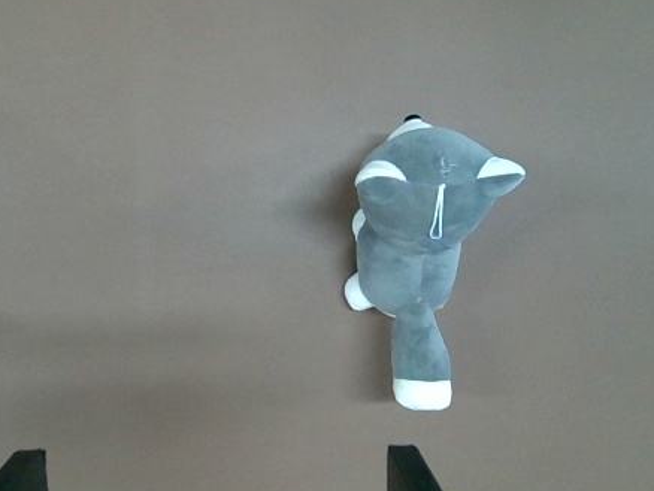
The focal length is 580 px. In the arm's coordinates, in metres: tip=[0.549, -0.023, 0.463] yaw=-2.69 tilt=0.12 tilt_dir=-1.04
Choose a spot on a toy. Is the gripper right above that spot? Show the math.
Toy: pixel (429, 184)
Where the gripper would land: (246, 300)
Gap right in the picture ≈ 0.155 m
Gap up in the picture ≈ 0.108 m
Picture right, in the arm's axes = (cos(yaw), sin(yaw)) = (cos(-2.69), sin(-2.69)) = (-0.900, -0.436)
Picture up, in the arm's axes = (-sin(yaw), cos(yaw)) = (0.436, -0.900)
Move = gap right × picture right + gap up × picture up = 0.155 × (-0.900, -0.436) + 0.108 × (0.436, -0.900) = (-0.092, -0.165) m
Target = tip + move = (0.549, -0.023) + (-0.092, -0.165) = (0.457, -0.188) m
Length of the move = √((-0.092)² + (-0.165)²) = 0.189 m
Lined up (within 0.02 m)? 0.189 ≥ 0.02, so no
